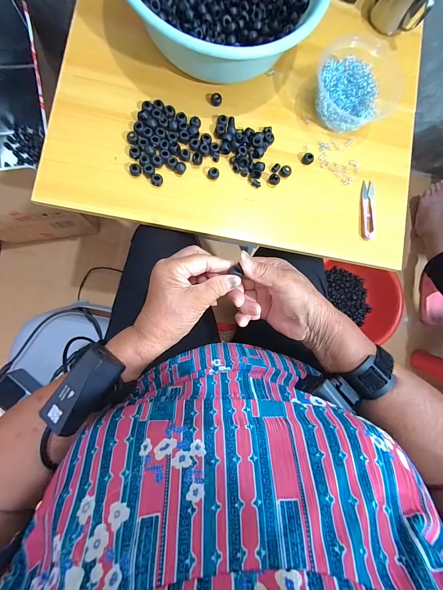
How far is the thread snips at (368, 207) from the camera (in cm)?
43.3
